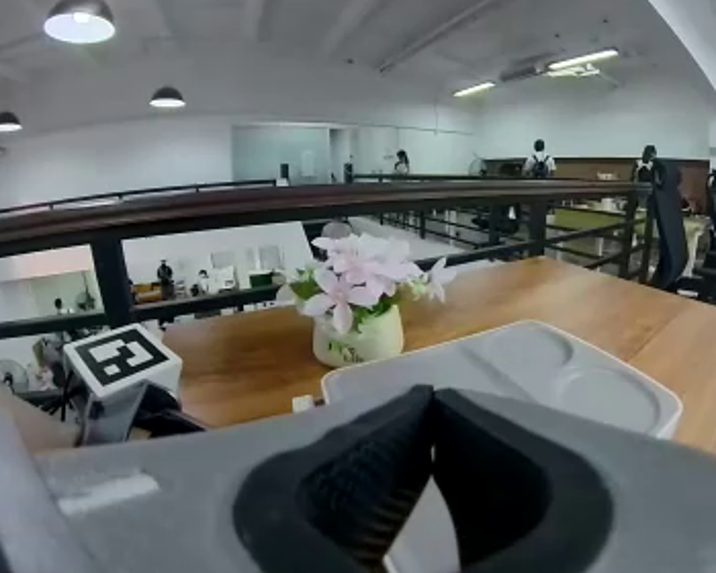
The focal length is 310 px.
At what distance from the camera does pixel 328,134 appear in meters? Number only.
5.24

In this picture, how far from the camera is pixel 477,101 in meters? Number only.
5.27

Which would the camera see as farther away: pixel 217,41 or pixel 688,109?
pixel 217,41

What distance separates pixel 385,131 from the camera in meters? Number only.
5.25

How far off is pixel 359,117 from whoever took this picture in meters? Number only.
5.13

Give me the direct distance from pixel 477,101 to pixel 692,134. Give it in meters. Number only.
4.07

How far back from the lens is pixel 692,134 in meters? Number only.
2.48

